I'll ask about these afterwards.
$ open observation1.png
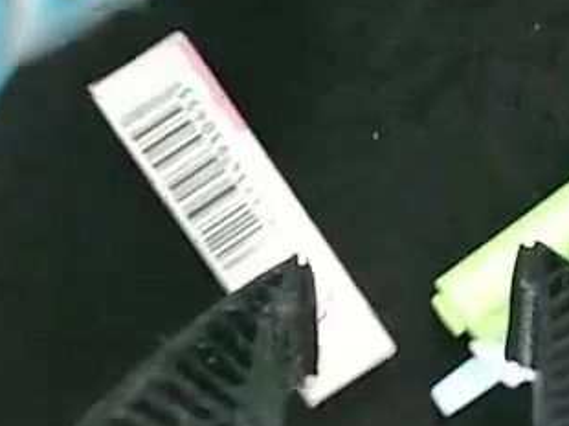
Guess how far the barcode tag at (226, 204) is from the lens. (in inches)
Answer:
Approximately 5.7 in
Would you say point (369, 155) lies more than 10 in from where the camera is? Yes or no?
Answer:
No
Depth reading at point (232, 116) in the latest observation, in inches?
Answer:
Approximately 5.6 in
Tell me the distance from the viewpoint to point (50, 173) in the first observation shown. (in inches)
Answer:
Approximately 5.7 in
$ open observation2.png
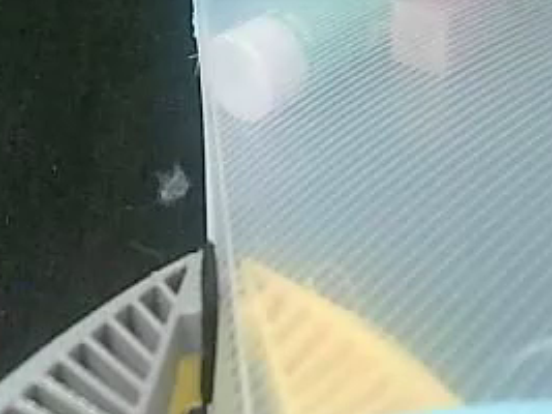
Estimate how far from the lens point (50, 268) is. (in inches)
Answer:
Approximately 9.9 in
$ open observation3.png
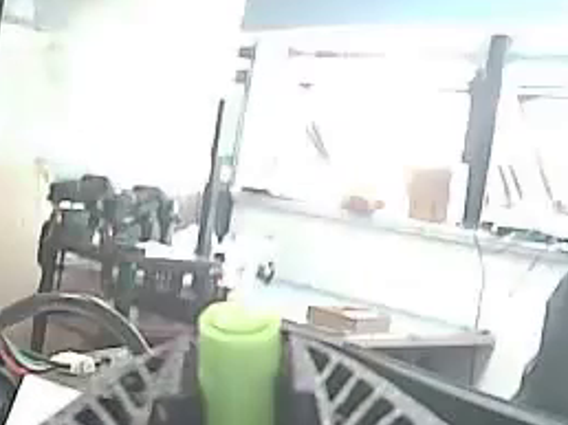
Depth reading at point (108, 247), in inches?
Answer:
Approximately 95.6 in
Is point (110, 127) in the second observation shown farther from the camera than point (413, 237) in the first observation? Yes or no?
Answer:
Yes
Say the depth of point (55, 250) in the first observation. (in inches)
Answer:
Approximately 5.7 in
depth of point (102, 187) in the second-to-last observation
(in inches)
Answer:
Approximately 9.8 in
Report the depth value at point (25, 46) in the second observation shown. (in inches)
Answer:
Approximately 9.8 in
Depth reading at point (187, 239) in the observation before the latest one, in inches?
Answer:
Approximately 9.8 in
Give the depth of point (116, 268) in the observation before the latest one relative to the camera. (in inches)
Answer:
Approximately 9.8 in
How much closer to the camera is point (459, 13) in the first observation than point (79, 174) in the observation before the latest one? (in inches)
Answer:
4.2 in
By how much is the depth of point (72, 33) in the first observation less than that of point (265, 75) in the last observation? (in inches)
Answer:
133.1 in
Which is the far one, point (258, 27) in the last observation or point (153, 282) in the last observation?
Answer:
Point (258, 27) in the last observation
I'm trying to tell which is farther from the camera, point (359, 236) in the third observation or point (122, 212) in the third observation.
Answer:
Point (359, 236) in the third observation
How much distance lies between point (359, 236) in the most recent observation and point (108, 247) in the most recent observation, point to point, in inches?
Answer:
Approximately 36.6 in
